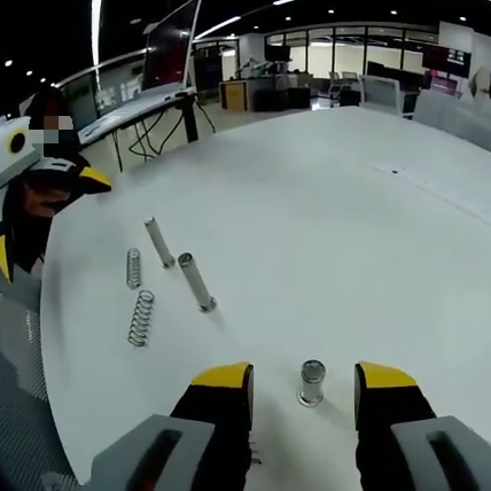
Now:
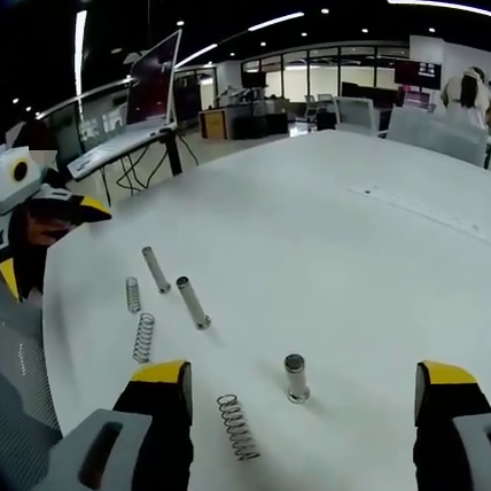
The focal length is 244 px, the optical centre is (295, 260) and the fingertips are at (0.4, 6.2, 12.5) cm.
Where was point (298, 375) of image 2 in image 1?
[317, 384]
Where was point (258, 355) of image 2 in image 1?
[267, 346]
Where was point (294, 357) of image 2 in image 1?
[313, 364]
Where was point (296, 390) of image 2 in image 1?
[309, 393]
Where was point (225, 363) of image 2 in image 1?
[229, 351]
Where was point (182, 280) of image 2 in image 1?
[186, 257]
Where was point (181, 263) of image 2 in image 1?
[188, 235]
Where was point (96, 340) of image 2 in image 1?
[93, 317]
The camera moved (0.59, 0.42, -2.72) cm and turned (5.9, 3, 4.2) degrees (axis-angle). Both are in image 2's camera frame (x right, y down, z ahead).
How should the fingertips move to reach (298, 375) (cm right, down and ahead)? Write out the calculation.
Same point in image 1: (317, 384)
Lens distortion: noticeable, but triangulation still works here
Corrected for the turn = (317, 384) rotated by (-5.9, -3, -4.2) degrees = (316, 415)
Shift in y = 415 − 375 = 40 px
Pixels from centre = 415 − 260 = 155 px
Depth = (focal length × move down − pixels from centre × move ahead) / shift = (244 × 0.42 − 155 × (-2.72)) / 40 = (102.48 − (-421.6)) / 40 = 524.08 / 40 = 13.1 cm
Right of the camera ≈ 0.2 cm
Down from the camera ≈ 6.7 cm
Offset = (right, down, depth) − fingertips = (0.2, 6.7, 13.1) − (0.4, 6.2, 12.5) = (-0.2, 0.5, 0.6) cm
Between the fingers? maybe
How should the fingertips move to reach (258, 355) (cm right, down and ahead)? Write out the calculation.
Same point in image 1: (267, 346)
Lens distortion: too large to triangulate
Estimated depth ≈ 19.4 cm
Right of the camera ≈ -3.2 cm
Down from the camera ≈ 8.0 cm
Offset = (right, down, depth) − fingertips = (-3.2, 8.0, 19.4) − (0.4, 6.2, 12.5) = (-3.6, 1.8, 6.9) cm
Between the fingers? no
